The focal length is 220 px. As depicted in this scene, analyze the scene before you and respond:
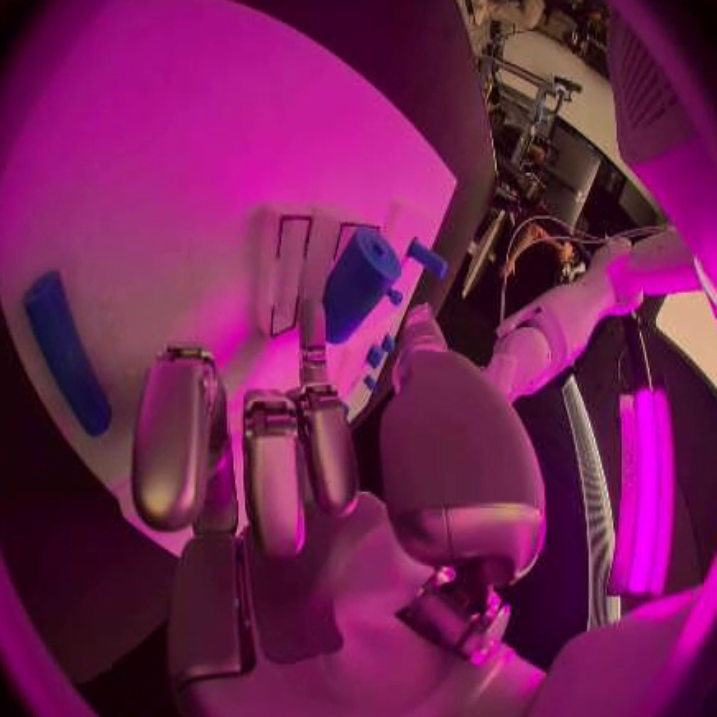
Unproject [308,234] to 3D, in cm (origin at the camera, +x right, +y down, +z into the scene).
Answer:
(-2.4, -4.9, 10.0)

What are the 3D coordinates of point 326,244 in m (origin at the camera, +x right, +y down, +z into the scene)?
(-0.017, -0.049, 0.111)

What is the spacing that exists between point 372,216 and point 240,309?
108 mm

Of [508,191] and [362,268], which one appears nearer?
[362,268]

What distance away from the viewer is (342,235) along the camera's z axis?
0.377ft

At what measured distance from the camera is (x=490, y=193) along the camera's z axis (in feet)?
1.610

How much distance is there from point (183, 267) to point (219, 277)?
18 millimetres

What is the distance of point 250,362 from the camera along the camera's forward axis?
128mm

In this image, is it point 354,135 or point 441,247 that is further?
point 441,247

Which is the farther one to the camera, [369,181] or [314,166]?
[369,181]

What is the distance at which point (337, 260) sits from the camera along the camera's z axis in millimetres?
122

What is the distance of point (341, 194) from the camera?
118 millimetres

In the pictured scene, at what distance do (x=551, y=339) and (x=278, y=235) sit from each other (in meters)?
0.388

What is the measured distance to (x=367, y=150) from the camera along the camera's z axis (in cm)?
11.3

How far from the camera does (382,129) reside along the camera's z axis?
11.1 cm

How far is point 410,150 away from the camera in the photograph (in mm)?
143

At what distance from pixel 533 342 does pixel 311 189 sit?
0.345 meters

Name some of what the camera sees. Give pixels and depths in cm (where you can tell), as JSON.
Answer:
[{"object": "long blue bar", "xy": [66, 352]}, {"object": "board", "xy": [181, 157]}, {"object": "blue cylinder", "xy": [360, 280], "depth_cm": 11.7}]
